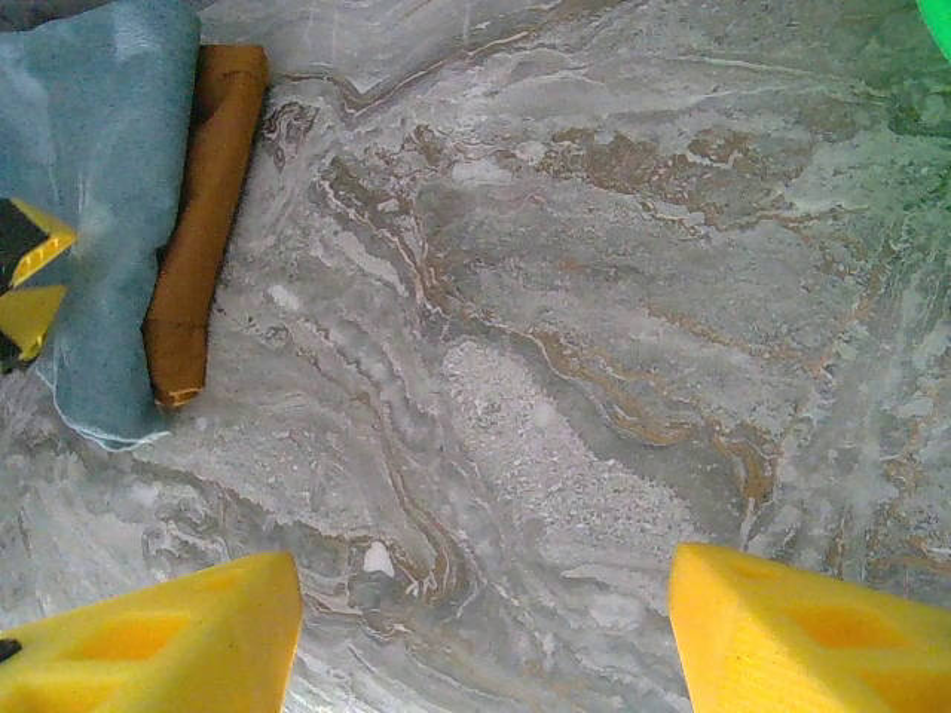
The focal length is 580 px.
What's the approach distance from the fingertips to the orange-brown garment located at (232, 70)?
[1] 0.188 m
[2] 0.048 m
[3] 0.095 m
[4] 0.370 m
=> 4
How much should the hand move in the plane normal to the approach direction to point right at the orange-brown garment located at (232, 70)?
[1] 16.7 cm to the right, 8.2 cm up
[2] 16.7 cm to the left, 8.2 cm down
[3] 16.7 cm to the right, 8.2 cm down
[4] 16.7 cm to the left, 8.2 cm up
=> 4
